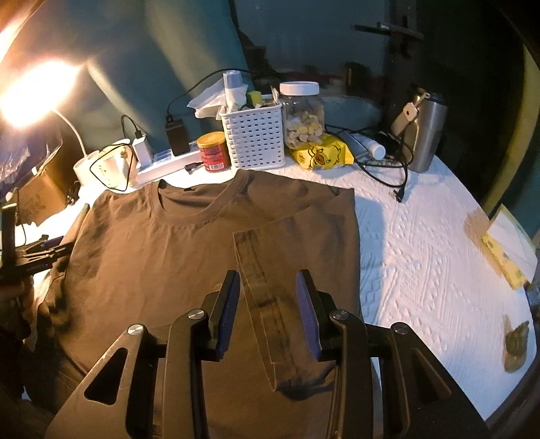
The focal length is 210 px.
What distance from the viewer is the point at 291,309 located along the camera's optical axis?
0.615ft

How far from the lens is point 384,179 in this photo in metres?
0.32

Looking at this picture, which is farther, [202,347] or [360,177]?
[360,177]

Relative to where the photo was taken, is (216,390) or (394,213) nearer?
(216,390)

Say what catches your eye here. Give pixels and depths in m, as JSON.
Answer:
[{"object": "white table cover", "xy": [422, 257], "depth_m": 0.211}, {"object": "power strip", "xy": [169, 165], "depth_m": 0.386}, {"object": "brown T-shirt", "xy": [162, 257], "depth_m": 0.248}, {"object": "red can", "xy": [213, 152], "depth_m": 0.349}, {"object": "white basket", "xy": [253, 135], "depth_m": 0.318}, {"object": "jar", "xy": [302, 115], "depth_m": 0.306}]

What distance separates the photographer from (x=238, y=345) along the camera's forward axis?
0.557ft

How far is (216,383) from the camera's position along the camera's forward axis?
0.14 metres

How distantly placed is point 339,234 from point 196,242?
179 millimetres

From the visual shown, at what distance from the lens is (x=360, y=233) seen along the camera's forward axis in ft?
0.82

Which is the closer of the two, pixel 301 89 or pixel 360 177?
pixel 301 89

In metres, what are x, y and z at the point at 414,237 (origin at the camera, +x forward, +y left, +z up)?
(0.232, -0.202, -0.023)

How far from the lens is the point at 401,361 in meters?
0.05

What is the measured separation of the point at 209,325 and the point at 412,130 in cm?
41.3

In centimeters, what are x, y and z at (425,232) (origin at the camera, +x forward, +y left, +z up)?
(23.6, -22.7, -1.6)

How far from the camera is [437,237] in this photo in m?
0.23

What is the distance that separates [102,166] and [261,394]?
1.621 ft

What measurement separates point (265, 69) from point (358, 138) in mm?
233

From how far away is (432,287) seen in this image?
0.18m
